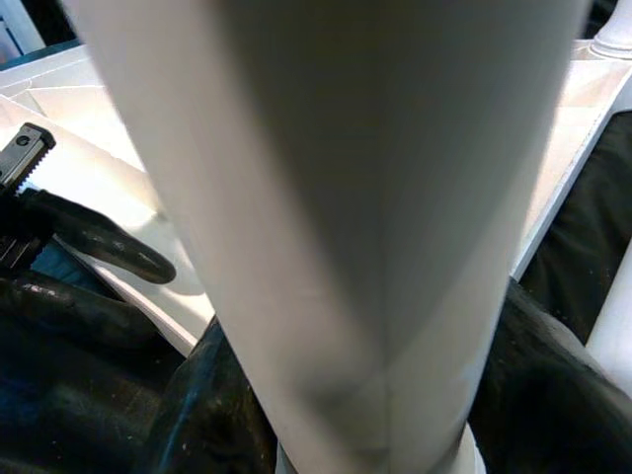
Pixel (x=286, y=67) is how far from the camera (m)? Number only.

0.042

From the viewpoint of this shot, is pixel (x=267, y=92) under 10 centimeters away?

Yes.

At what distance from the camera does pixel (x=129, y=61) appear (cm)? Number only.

4.5

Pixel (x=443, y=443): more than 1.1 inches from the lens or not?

Yes.

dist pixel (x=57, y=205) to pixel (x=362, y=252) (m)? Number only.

0.197

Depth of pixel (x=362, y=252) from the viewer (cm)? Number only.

5.4

